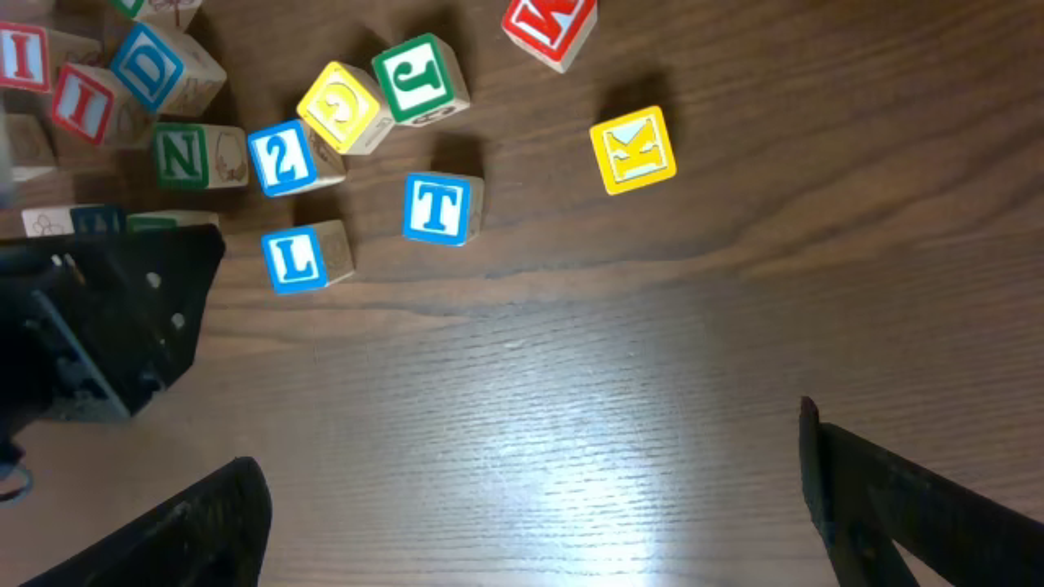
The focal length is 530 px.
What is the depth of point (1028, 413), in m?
0.254
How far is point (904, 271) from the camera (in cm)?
24.7
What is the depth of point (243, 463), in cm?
9.1
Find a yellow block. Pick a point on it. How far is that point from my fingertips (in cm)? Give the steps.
Where the fingertips would meet: at (515, 485), depth ≈ 9.5 cm
Yellow block: at (338, 108), depth ≈ 23.9 cm
Ahead = object depth - fingertip depth = 23.9 - 9.5 = 14.4 cm
Right of the fingertips ≈ -8.1 cm
Down from the fingertips ≈ -11.8 cm
Straight-line distance = √(ahead² + right² + down²) = √(14.4² + (-8.1)² + (-11.8)²) = 20.3 cm
